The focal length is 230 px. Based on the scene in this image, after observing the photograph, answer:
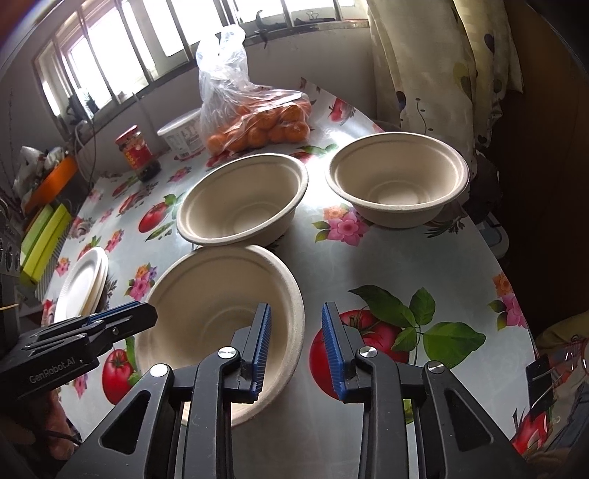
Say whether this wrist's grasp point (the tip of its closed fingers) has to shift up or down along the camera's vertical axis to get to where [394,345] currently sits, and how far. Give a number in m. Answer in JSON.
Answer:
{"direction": "down", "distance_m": 0.029}

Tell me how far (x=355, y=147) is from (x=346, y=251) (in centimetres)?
11.3

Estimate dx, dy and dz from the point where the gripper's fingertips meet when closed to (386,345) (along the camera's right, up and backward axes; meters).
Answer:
(0.062, -0.029, -0.007)

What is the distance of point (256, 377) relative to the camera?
2.82 inches

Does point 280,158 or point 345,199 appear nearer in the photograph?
point 345,199

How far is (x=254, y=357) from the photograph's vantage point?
0.08 metres

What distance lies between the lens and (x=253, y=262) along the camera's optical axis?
0.15 meters

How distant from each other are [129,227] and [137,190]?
164 millimetres

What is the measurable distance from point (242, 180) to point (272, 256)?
0.444 ft

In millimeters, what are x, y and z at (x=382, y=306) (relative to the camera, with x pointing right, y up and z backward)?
(65, -41, -154)

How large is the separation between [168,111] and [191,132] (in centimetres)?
23.5

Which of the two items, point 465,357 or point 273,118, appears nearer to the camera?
point 465,357

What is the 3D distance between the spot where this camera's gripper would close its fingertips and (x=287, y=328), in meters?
0.02

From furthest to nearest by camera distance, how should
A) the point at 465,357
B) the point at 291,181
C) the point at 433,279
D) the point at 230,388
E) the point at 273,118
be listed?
the point at 273,118, the point at 291,181, the point at 433,279, the point at 465,357, the point at 230,388

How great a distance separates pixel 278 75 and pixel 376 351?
2.114 ft

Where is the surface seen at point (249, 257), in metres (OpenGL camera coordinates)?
(-0.031, -0.005, -0.156)

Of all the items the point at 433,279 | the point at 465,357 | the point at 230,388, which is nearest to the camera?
the point at 230,388

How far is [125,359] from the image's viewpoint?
0.17 meters

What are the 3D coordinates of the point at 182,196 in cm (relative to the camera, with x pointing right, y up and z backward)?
(-18.1, 8.6, -32.8)

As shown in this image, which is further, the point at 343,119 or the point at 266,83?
the point at 266,83

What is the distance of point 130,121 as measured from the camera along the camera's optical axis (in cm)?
47.8

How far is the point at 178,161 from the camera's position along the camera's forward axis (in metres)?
0.45

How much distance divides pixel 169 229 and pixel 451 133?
0.50 m

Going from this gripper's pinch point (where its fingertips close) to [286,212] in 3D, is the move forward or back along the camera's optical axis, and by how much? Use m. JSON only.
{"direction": "forward", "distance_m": 0.034}

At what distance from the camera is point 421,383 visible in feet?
0.20

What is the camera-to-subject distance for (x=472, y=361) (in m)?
0.11

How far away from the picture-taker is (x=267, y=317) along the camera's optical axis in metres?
0.11
